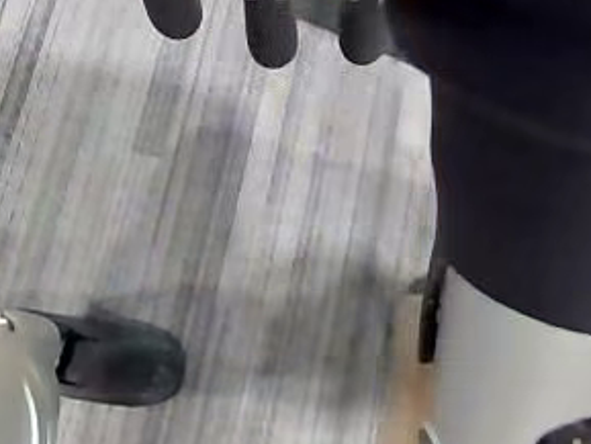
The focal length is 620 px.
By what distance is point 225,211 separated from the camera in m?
0.639

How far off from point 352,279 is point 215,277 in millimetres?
143

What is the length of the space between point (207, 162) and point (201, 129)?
3.4 centimetres

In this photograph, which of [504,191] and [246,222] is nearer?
[504,191]

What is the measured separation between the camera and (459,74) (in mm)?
57

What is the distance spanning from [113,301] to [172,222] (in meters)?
0.087

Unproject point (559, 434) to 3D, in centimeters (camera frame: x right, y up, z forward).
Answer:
(3.4, -2.7, 7.9)

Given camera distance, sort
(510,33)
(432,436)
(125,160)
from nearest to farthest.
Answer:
(510,33) < (432,436) < (125,160)

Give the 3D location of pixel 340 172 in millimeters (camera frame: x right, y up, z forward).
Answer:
(49, 54, 675)

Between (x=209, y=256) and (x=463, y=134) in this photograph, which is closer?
(x=463, y=134)

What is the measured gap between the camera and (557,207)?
0.188 ft

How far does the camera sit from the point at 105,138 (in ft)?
2.016

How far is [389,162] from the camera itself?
693mm

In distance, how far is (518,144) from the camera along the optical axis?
0.058 m

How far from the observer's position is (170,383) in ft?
1.981

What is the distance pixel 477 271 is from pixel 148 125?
23.15 inches

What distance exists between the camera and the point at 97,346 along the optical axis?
565 millimetres

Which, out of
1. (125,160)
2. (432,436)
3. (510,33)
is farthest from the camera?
(125,160)

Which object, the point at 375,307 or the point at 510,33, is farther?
the point at 375,307

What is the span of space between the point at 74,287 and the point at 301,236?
0.698 feet

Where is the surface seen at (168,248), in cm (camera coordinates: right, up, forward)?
(-11.8, -2.3, 61.9)

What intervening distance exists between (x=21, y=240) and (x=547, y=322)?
0.580 m

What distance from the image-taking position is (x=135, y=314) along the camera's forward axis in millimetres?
604
